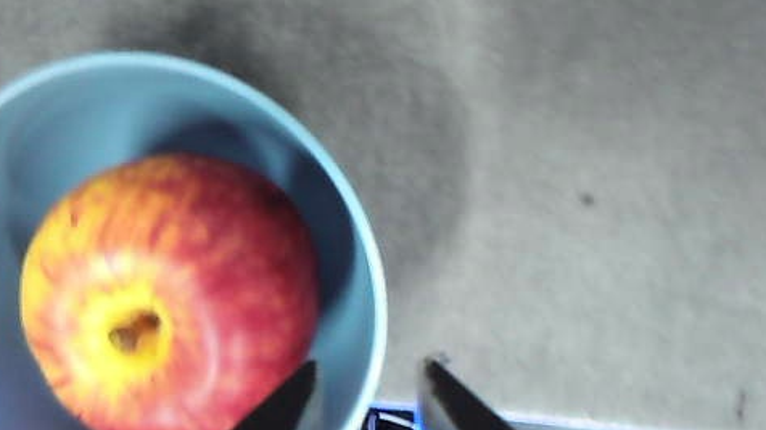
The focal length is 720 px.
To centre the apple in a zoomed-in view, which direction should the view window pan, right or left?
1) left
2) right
1) left
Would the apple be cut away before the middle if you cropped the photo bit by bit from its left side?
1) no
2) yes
2) yes
